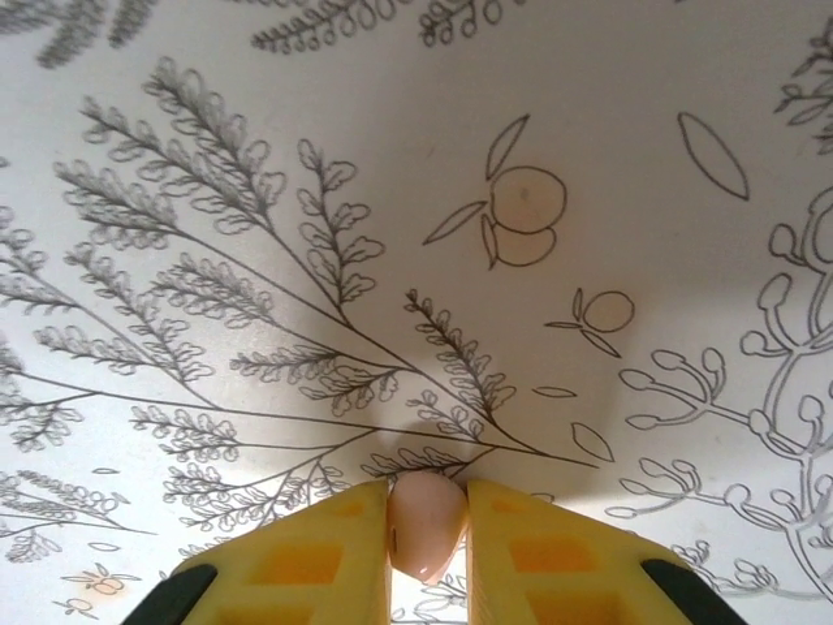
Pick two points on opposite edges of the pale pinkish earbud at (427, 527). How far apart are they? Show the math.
Actual size ≈ 1.9 cm
Endpoints: (427, 472), (427, 583)
Apparent size = 583 - 472 = 111 px
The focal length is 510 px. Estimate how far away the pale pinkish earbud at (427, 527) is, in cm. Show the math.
Distance = focal length · actual size / apparent size = 510 · 1.9 / 111 = 8.7 cm
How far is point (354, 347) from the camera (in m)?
0.077
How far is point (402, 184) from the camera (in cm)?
6.3
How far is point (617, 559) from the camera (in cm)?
6.3
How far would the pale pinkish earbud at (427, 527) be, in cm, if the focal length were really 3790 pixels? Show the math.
Distance = focal length · actual size / apparent size = 3790 · 1.9 / 111 = 64.9 cm
